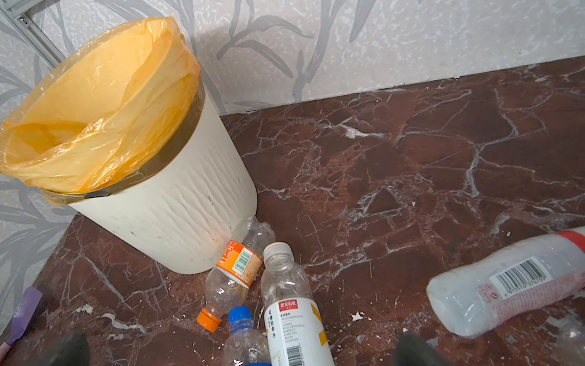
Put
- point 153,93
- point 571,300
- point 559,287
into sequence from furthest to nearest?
point 571,300
point 559,287
point 153,93

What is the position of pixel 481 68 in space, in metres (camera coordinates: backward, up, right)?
(-0.586, 0.183, 0.313)

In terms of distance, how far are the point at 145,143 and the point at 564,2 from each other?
23.41 inches

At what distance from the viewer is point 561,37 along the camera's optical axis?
1.755 ft

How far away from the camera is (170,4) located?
0.58 meters

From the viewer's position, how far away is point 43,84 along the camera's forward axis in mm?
406

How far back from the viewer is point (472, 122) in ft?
1.69

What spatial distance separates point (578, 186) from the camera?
423mm

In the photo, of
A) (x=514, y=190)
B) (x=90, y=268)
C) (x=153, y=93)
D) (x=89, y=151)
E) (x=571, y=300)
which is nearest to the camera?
(x=89, y=151)

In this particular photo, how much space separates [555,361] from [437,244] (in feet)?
0.44

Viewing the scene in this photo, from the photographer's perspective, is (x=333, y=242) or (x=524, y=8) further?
(x=524, y=8)

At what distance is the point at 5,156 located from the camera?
312 millimetres

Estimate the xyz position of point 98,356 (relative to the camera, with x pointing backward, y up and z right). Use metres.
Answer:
(-0.470, -0.266, -0.318)

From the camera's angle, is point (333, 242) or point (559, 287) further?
point (333, 242)

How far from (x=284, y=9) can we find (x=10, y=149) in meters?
0.48

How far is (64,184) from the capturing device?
29.2cm

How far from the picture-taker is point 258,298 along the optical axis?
454 millimetres

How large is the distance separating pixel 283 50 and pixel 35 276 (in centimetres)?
79.2

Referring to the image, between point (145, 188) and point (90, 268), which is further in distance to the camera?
point (90, 268)

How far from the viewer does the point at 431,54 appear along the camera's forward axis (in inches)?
22.87

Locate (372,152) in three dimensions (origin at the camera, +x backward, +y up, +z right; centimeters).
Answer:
(-54.0, 4.8, 12.5)

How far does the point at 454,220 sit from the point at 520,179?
0.09 metres

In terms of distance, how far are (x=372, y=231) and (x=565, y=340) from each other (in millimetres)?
198
